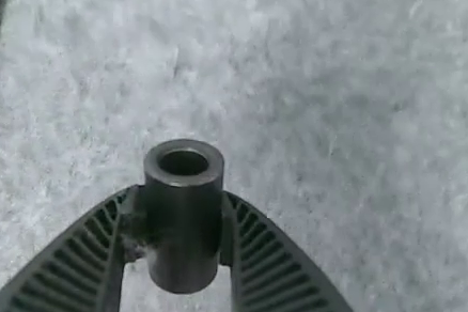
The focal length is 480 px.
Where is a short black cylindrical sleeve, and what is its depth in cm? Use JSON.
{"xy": [183, 232], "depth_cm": 11.0}
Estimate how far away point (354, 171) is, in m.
0.23
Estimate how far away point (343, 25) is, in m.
0.25
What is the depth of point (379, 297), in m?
0.21
